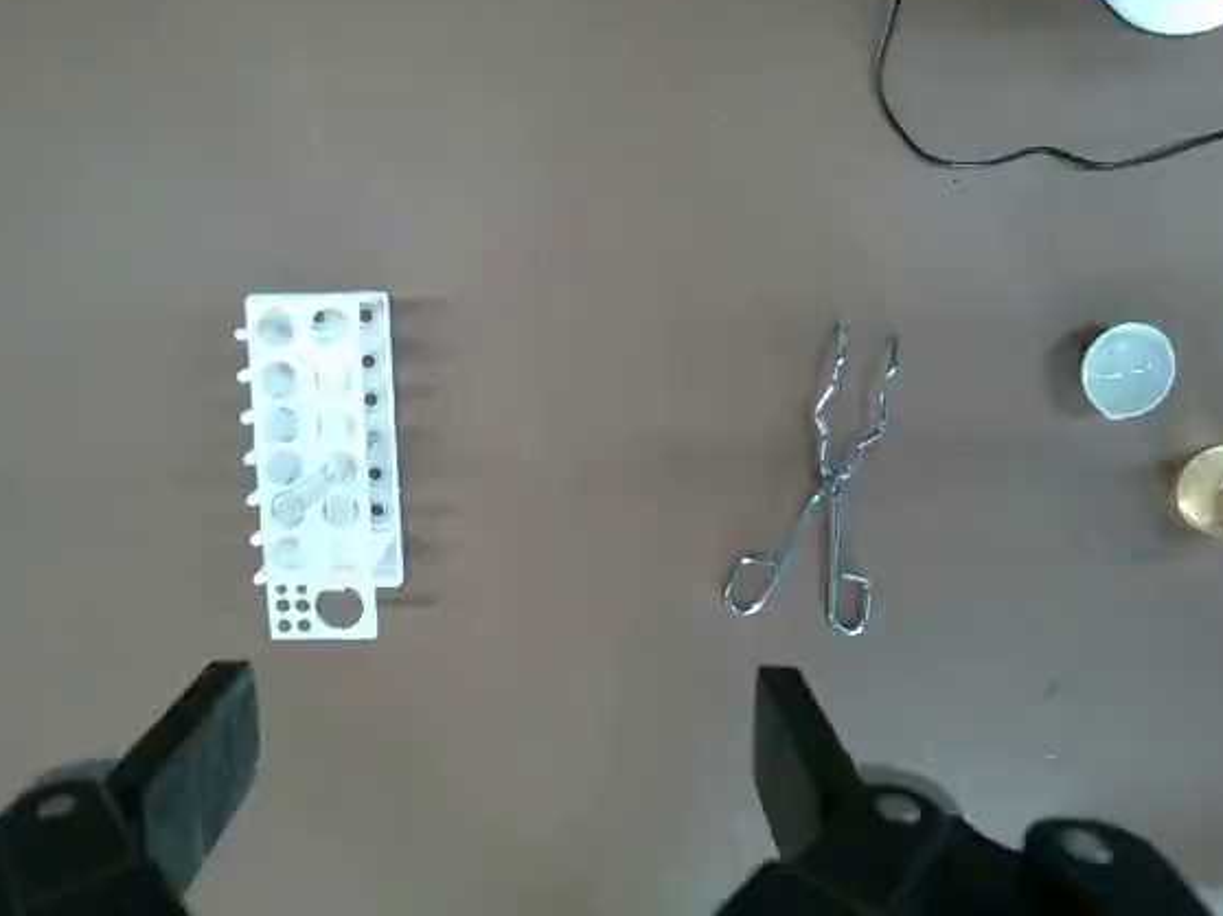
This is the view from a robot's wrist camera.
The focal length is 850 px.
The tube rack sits 53.9 centimetres from the camera.
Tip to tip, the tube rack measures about 22.0 centimetres.
